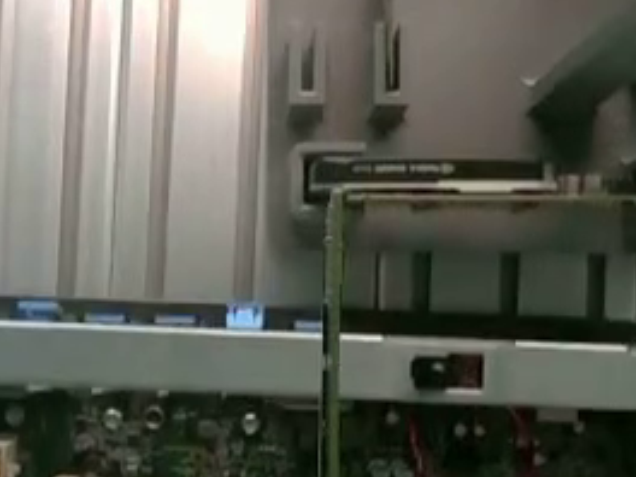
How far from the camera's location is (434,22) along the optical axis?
43.6cm

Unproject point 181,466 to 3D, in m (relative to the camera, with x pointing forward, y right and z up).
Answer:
(0.395, -0.058, -0.097)

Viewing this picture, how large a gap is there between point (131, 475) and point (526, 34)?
26.1 centimetres

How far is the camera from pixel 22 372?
24.9 centimetres

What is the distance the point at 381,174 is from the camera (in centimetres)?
35.4

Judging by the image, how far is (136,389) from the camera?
9.87 inches

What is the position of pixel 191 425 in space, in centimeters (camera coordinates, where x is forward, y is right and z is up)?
(39.7, -5.4, -8.0)

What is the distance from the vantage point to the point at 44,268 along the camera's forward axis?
16.39 inches

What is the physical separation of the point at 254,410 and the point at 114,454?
62 millimetres

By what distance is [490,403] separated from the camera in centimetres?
25.6

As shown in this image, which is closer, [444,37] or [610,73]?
[610,73]

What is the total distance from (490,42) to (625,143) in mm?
76

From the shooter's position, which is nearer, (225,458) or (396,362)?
(396,362)

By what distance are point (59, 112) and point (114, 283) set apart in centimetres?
8.1

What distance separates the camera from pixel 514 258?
17.10 inches

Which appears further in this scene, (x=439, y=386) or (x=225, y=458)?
(x=225, y=458)

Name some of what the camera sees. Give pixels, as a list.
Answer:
- ram [333, 422]

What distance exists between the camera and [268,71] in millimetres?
430
